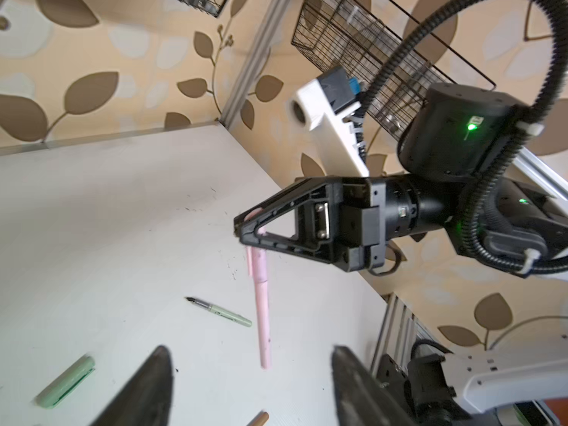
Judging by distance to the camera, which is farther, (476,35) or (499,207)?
(476,35)

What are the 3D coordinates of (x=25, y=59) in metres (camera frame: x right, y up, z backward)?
(-0.386, 0.214, -0.338)

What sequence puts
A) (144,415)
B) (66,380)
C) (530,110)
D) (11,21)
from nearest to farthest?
(144,415) → (530,110) → (66,380) → (11,21)

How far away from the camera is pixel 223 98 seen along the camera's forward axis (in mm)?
786

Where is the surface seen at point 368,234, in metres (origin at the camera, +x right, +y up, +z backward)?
(0.059, -0.014, -0.192)

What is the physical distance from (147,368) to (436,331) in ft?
2.88

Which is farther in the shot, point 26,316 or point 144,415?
point 26,316

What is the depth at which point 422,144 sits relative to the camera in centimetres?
21.4

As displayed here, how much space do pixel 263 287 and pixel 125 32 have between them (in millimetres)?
494

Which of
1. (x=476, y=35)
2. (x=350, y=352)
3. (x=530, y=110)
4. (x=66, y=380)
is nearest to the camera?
(x=350, y=352)

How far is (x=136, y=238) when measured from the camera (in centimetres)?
41.7

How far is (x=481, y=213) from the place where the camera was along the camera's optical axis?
0.23m

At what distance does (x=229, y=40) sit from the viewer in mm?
639

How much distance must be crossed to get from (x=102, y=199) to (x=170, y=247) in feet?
0.48

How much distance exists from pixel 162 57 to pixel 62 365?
1.767ft

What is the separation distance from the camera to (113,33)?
41.3 cm

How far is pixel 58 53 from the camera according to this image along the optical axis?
0.36 metres

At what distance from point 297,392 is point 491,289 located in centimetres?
54.6

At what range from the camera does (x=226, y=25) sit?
601 millimetres

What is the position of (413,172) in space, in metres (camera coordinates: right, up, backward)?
(0.106, 0.032, -0.230)

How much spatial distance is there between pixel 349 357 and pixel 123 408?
0.07 meters

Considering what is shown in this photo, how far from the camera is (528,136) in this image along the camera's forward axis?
18.8cm

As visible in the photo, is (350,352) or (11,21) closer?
(350,352)
